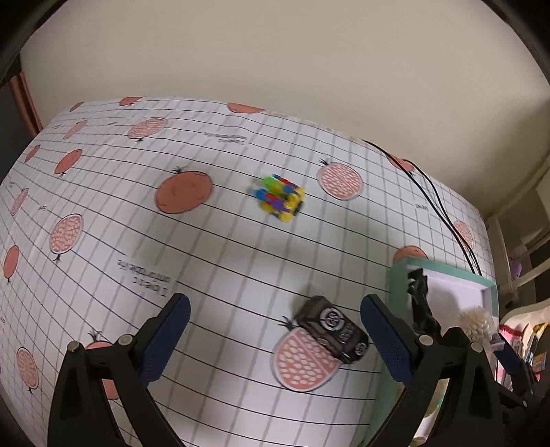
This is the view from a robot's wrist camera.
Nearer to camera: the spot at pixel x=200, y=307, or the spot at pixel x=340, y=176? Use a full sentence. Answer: Looking at the spot at pixel x=200, y=307 and the spot at pixel x=340, y=176, the camera sits closer to the spot at pixel x=200, y=307.
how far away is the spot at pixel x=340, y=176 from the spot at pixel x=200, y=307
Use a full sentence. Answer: A straight line from the spot at pixel x=200, y=307 to the spot at pixel x=340, y=176 would be 230 mm long.
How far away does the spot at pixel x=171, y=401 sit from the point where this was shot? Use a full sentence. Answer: Judging by eye, the spot at pixel x=171, y=401 is 126 mm from the camera.
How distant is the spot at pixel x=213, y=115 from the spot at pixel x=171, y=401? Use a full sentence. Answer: The spot at pixel x=171, y=401 and the spot at pixel x=213, y=115 sit about 386 mm from each other.
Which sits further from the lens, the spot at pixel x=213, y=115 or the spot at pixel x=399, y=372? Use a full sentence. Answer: From the camera's viewpoint, the farther of the spot at pixel x=399, y=372 and the spot at pixel x=213, y=115 is the spot at pixel x=213, y=115.
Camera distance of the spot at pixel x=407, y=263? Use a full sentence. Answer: The distance from the camera to the spot at pixel x=407, y=263 is 186 mm.
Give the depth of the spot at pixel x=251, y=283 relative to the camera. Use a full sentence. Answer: Measured from the camera, the spot at pixel x=251, y=283 is 188 mm away.
